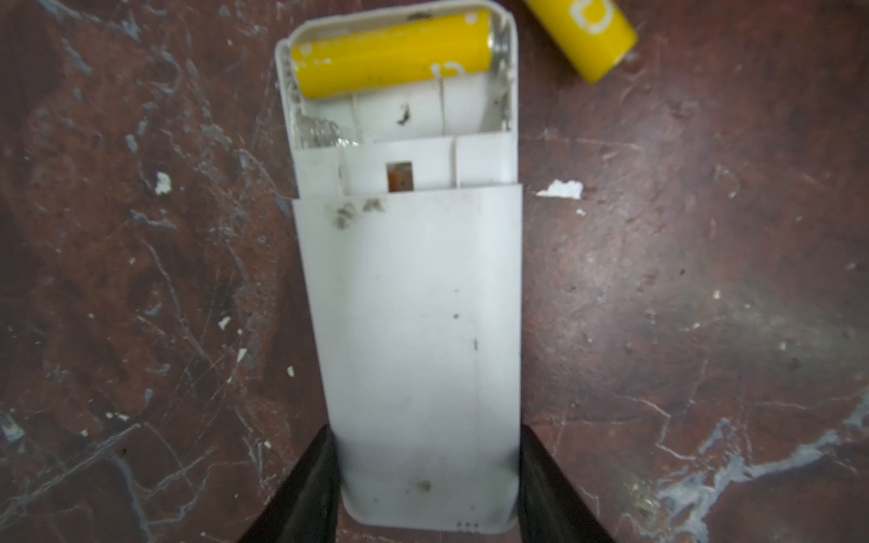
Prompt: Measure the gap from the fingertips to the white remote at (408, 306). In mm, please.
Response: 49

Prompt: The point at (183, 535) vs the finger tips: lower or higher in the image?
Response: lower

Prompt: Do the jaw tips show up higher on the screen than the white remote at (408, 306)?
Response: no

